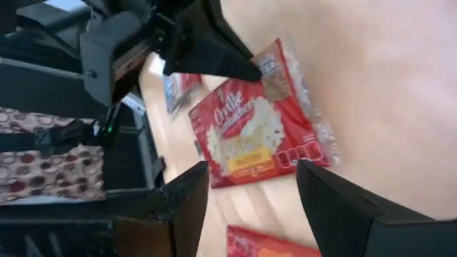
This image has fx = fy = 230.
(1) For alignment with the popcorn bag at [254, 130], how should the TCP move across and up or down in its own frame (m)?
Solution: 0.013 right and 0.021 down
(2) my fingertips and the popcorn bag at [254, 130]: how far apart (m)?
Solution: 0.107
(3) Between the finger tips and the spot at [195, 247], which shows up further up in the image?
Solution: the finger tips
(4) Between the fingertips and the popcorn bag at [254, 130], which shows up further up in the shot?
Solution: the popcorn bag at [254, 130]
